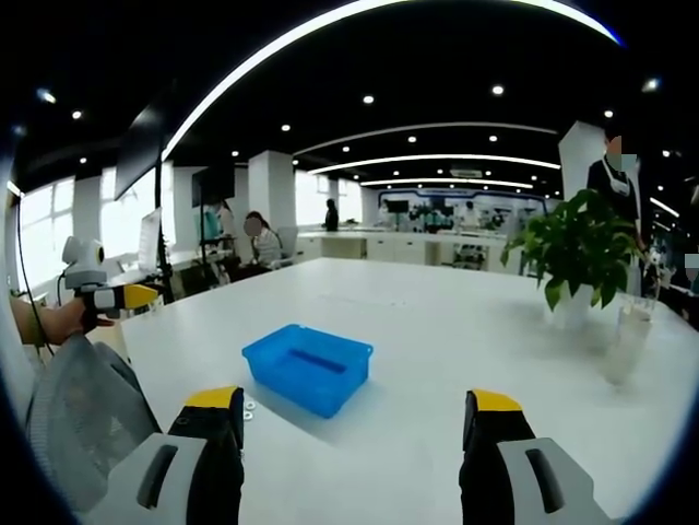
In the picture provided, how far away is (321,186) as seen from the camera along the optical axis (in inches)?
215.72

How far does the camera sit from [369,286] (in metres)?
0.813

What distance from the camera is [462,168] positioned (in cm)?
473.7

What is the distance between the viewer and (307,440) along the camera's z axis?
0.712 feet

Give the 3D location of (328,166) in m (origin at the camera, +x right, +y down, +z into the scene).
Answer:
(-0.596, -2.789, 5.141)

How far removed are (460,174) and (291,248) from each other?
465.0 centimetres

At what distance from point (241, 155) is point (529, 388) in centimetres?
528.9

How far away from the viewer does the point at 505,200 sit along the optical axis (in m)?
4.482

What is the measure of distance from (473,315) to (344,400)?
16.28 inches

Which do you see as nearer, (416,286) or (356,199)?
(416,286)

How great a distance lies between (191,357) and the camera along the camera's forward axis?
0.362 m

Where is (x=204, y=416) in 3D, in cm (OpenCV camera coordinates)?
(-8.4, 7.7, 9.4)

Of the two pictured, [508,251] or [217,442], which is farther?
[508,251]

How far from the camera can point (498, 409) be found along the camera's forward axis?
9.8cm

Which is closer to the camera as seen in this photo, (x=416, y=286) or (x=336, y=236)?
(x=416, y=286)

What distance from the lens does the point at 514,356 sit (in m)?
0.340

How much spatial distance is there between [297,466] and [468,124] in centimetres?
403.4
